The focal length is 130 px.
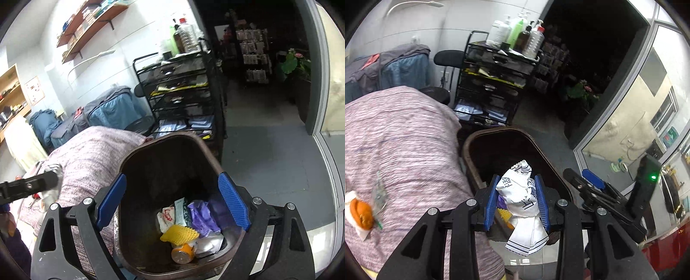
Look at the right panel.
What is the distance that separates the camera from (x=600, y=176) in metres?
1.366

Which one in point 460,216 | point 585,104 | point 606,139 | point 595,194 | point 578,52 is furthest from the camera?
point 578,52

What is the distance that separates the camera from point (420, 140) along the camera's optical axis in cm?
17.8

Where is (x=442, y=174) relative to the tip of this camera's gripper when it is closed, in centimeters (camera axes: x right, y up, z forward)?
(-11.1, -0.8, 3.7)

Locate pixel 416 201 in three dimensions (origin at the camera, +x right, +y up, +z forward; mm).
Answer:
(-129, -73, 120)

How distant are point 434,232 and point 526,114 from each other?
1.933 meters

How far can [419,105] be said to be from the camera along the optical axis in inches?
8.81

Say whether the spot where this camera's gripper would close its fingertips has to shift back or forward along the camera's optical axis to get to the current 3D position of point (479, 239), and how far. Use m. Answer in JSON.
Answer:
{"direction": "forward", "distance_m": 0.020}

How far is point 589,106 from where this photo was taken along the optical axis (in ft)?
5.911

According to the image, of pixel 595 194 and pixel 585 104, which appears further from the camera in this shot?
pixel 585 104

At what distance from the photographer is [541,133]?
1675mm

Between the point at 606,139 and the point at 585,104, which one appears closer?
the point at 606,139

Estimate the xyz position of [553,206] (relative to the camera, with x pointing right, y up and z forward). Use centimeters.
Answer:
(2.3, -3.9, 7.6)

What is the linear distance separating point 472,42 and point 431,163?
1037 mm

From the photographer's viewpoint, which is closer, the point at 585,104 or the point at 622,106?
the point at 622,106

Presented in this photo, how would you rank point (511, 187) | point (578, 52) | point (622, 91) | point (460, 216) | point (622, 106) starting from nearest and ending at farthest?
point (460, 216) → point (511, 187) → point (622, 91) → point (622, 106) → point (578, 52)

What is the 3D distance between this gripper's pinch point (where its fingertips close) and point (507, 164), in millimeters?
348

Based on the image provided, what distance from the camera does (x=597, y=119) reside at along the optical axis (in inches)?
49.03

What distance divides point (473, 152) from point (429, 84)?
1062 mm

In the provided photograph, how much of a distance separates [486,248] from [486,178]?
369mm

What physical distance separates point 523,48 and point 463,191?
629 mm

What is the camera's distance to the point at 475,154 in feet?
1.164

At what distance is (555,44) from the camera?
1971mm

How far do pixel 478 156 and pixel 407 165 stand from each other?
0.235 meters

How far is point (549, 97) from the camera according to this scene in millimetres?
2803

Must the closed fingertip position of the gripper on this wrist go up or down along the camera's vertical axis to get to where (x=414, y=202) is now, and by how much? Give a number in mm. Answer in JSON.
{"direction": "down", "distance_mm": 39}

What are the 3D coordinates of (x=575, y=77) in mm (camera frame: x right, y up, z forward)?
(1307, 1525, 2534)
